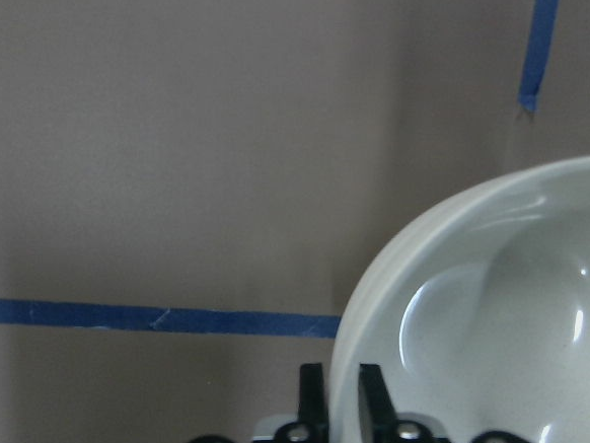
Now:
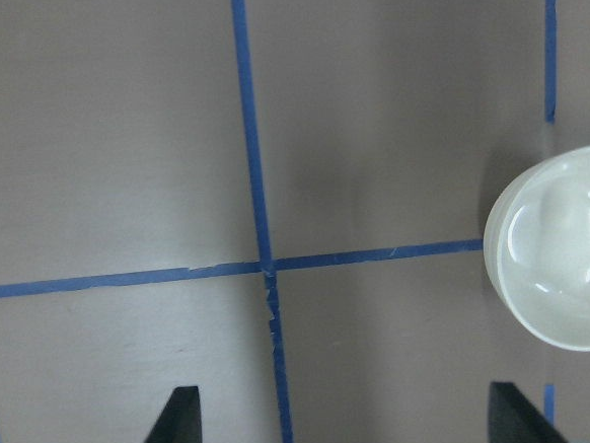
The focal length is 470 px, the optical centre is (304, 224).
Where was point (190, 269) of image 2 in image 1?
out of view
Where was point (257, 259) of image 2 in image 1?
out of view
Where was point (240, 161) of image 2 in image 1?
out of view
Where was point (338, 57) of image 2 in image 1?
out of view
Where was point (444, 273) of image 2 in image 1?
[261, 372]
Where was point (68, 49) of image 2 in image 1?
out of view
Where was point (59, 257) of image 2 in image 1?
out of view
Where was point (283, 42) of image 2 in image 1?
out of view
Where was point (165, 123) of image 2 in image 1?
out of view
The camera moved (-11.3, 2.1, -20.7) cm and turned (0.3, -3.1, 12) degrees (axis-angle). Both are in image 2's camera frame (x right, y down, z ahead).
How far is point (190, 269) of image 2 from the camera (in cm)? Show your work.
Same point in image 1: out of view, so can't triangulate
Estimated depth ≈ 37.7 cm
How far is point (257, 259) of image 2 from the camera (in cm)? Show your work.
Same point in image 1: out of view, so can't triangulate
Estimated depth ≈ 38.1 cm
